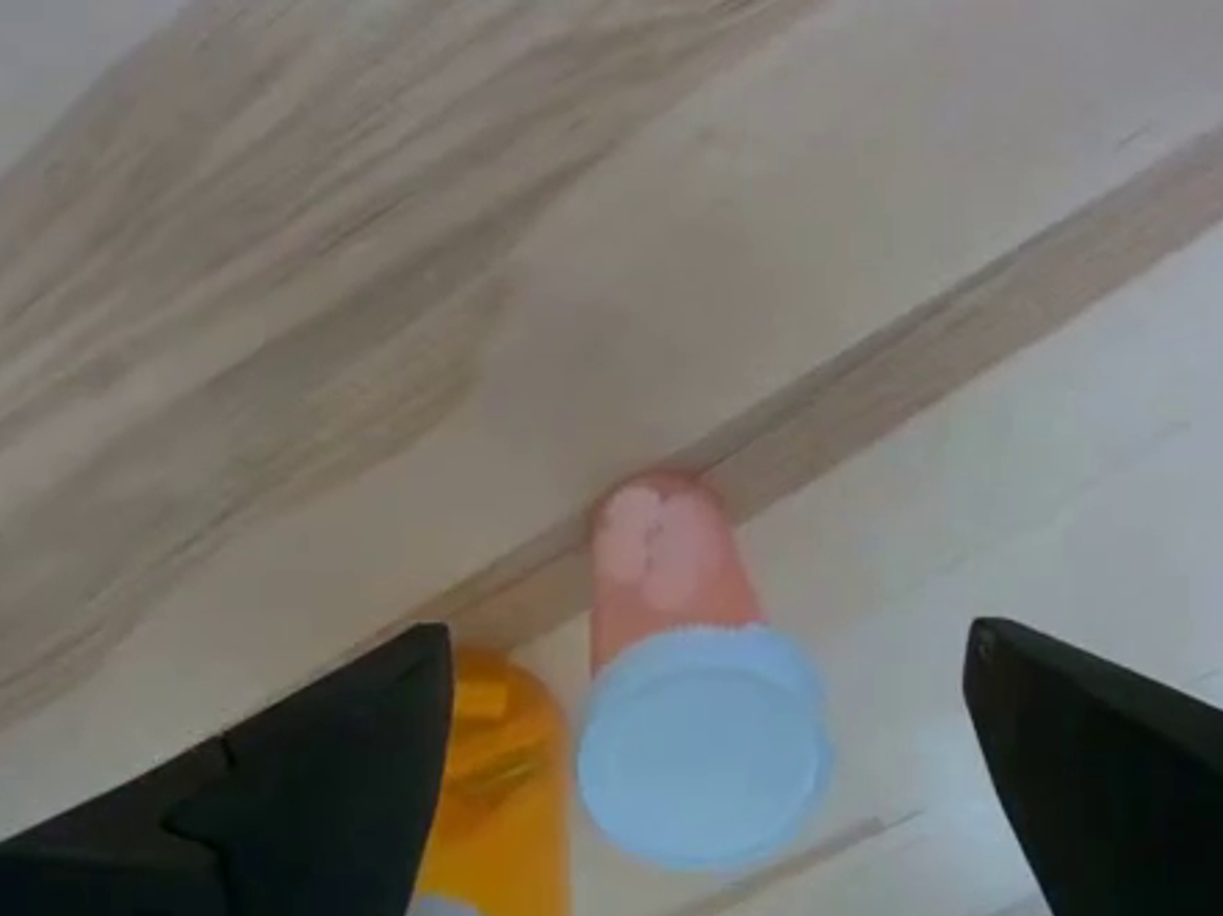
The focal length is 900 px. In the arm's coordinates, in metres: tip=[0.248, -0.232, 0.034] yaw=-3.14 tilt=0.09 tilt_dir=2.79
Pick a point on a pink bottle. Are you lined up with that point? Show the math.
Pink bottle: pixel (676, 690)
Going straight down, the gripper lands at: (710, 663)
Offset right in the image ≈ -0.007 m
Offset up in the image ≈ 0.007 m (as if seen from straight overhead; perspective puts the point's pixel below the landing spot)
Image right, in the arm's axes = (cos(yaw), sin(yaw)) = (cos(-3.14), sin(-3.14)) = (-1.000, -0.002)
Image up, in the arm's axes = (-sin(yaw), cos(yaw)) = (0.002, -1.000)
Move = offset right * image right + offset up * image up = -0.007 * (-1.000, -0.002) + 0.007 * (0.002, -1.000) = (0.007, -0.007) m
Goal = tip + move = (0.248, -0.232) + (0.007, -0.007) = (0.255, -0.239) m
Length of the move = sqrt(0.007^2 + (-0.007)^2) = 0.010 m
Lined up (within 0.02 m)? 0.010 < 0.02, so yes
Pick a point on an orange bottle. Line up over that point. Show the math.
Orange bottle: pixel (496, 803)
Going straight down, the gripper lands at: (710, 663)
Offset right in the image ≈ -0.029 m
Offset up in the image ≈ -0.032 m
Image right, in the arm's axes = (cos(yaw), sin(yaw)) = (cos(-3.14), sin(-3.14)) = (-1.000, -0.002)
Image up, in the arm's axes = (-sin(yaw), cos(yaw)) = (0.002, -1.000)
Move = offset right * image right + offset up * image up = -0.029 * (-1.000, -0.002) + (-0.032) * (0.002, -1.000) = (0.029, 0.032) m
Goal = tip + move = (0.248, -0.232) + (0.029, 0.032) = (0.277, -0.200) m
Length of the move = sqrt(0.029^2 + 0.032^2) = 0.043 m
Lined up before the move (within 0.02 m)? 0.043 >= 0.02, so no
